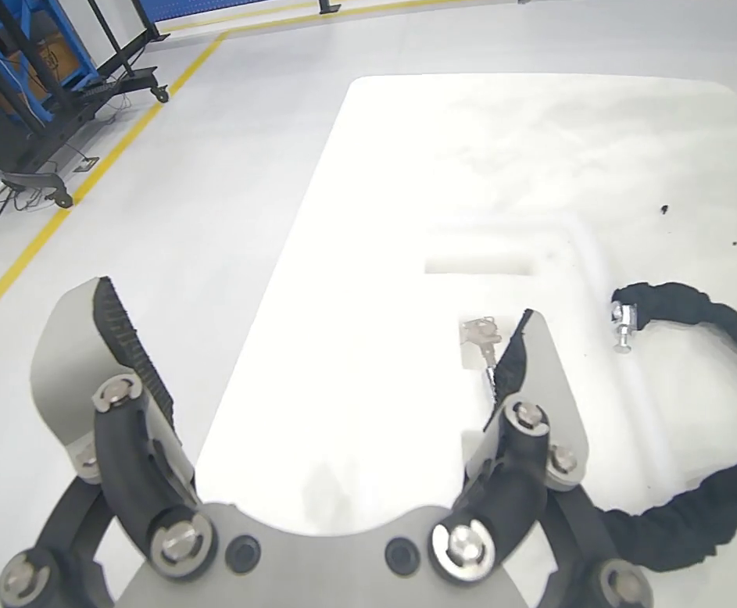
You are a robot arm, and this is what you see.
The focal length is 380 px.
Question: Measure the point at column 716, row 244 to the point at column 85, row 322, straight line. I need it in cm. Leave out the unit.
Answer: 53.5

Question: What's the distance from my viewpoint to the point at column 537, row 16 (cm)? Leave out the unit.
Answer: 214.2

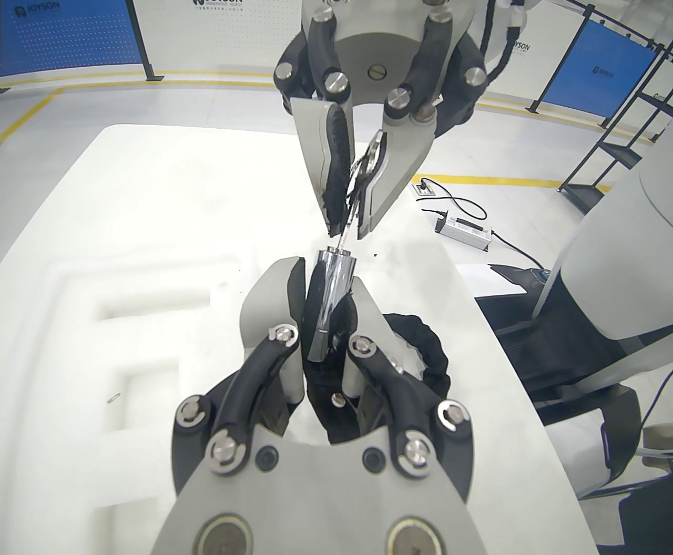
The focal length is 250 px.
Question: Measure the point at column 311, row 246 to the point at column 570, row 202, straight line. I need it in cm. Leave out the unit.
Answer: 249.2

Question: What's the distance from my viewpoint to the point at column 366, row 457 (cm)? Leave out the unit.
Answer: 5.9

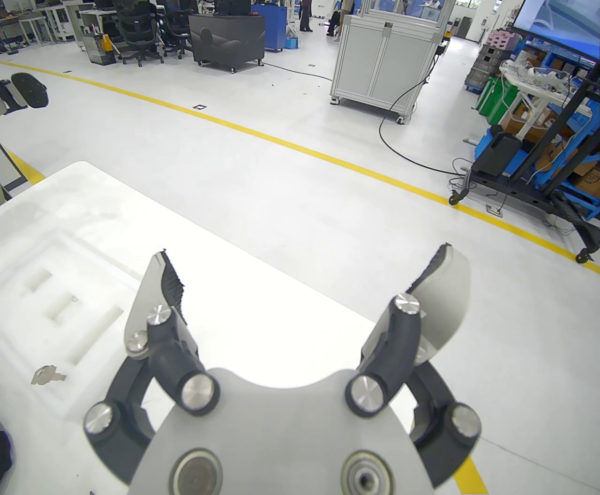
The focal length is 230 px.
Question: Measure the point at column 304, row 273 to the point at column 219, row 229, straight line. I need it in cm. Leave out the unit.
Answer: 54.3

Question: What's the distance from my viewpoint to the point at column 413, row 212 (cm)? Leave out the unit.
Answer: 154.4

